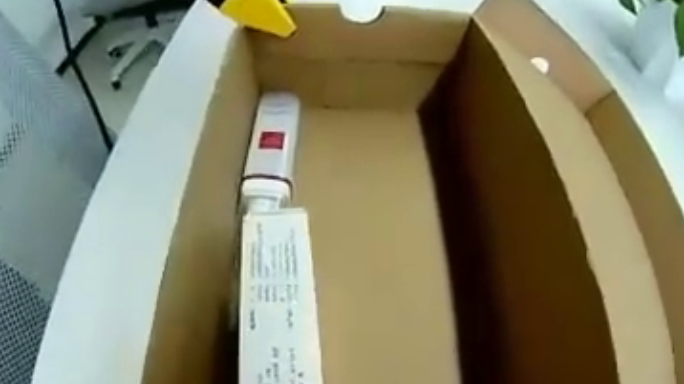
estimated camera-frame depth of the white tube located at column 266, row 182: 220 mm
